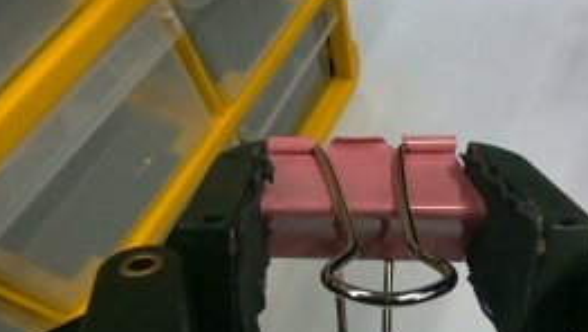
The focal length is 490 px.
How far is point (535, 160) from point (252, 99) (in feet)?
0.700

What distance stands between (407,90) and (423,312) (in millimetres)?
183

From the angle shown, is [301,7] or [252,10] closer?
[252,10]

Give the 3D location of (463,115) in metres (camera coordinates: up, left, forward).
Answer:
(0.040, -0.133, 0.377)

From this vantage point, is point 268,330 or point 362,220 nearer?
point 362,220

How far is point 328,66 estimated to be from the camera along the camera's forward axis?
374 millimetres

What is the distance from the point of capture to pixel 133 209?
22.8cm

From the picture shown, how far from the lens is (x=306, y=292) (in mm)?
325

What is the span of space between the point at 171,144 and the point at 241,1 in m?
0.078

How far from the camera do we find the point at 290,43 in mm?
293

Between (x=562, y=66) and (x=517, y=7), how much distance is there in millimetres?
76

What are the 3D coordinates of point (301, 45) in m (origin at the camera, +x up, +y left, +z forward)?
(0.075, -0.005, 0.303)

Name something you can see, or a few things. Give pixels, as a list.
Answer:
- pink binder clip (362, 203)

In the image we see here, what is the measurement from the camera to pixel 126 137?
8.24 inches

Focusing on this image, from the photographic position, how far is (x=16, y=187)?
0.528 feet

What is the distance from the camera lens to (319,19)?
31.4cm

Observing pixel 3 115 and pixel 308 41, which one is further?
pixel 308 41

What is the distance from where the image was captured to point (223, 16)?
23.4cm
